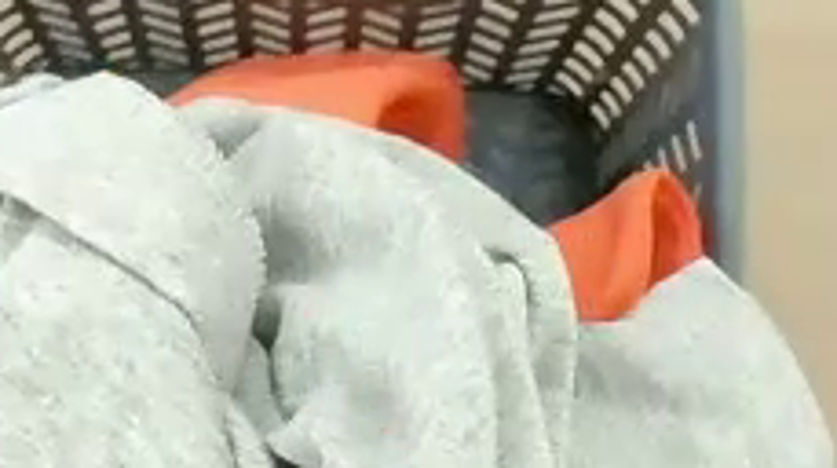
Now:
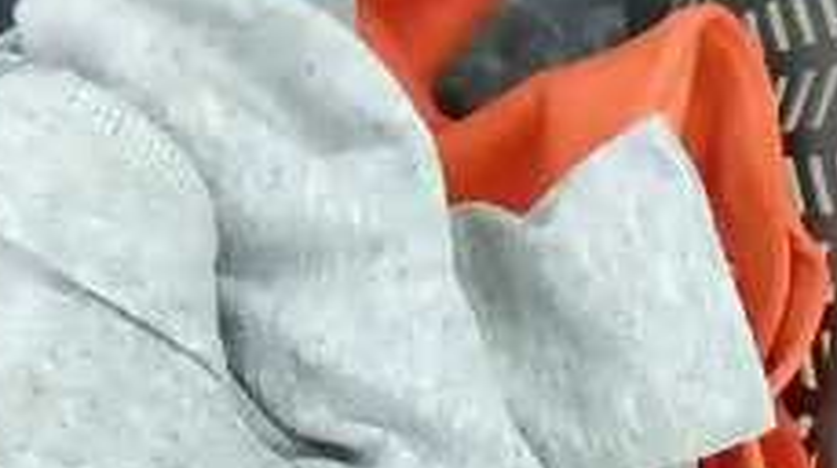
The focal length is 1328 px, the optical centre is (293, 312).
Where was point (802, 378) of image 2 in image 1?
hidden
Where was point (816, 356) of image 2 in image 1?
hidden
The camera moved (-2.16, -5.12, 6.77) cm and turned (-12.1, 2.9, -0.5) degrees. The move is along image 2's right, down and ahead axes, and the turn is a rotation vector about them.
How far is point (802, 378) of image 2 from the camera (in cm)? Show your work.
Same point in image 1: hidden, so can't triangulate
Depth by eye ≈ 25.0 cm
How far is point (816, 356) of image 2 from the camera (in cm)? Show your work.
Same point in image 1: hidden, so can't triangulate
Depth by eye ≈ 24.5 cm
